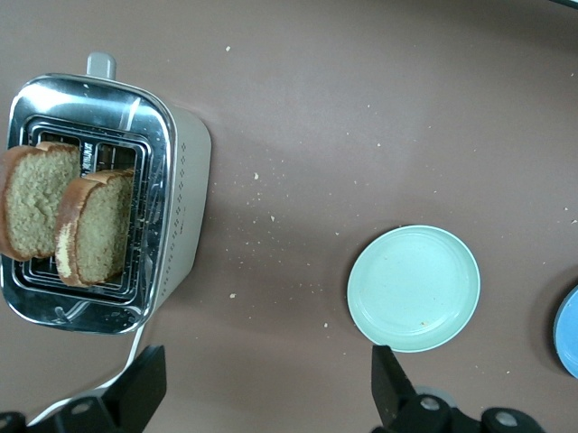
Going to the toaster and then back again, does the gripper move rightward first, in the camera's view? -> no
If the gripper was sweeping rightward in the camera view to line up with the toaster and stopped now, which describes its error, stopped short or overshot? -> overshot
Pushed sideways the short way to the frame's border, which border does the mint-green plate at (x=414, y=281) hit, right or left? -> right
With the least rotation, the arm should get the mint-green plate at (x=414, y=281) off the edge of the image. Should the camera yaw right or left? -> left
